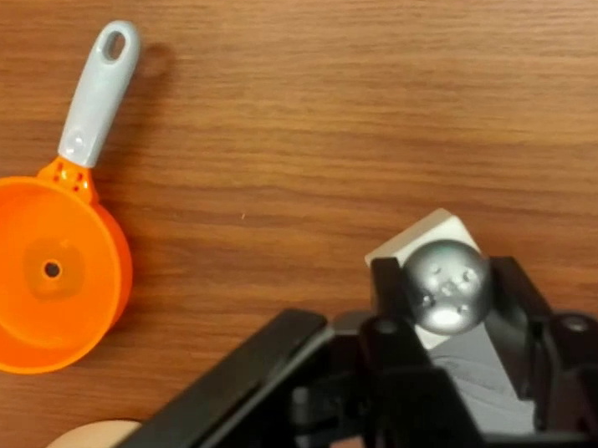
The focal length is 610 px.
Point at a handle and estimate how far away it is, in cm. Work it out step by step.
Location: (106, 70)
Opposite edges: (72, 162), (127, 22)
Size in pixels = sqrt((127 - 72)^2 + (162 - 22)^2) = 150 px
Actual size ≈ 6.5 cm
Distance = focal length * actual size / size in pixels = 610 * 6.5 / 150 = 26.4 cm
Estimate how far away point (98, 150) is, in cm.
27.0
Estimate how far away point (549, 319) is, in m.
0.128
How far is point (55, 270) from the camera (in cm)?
30.2
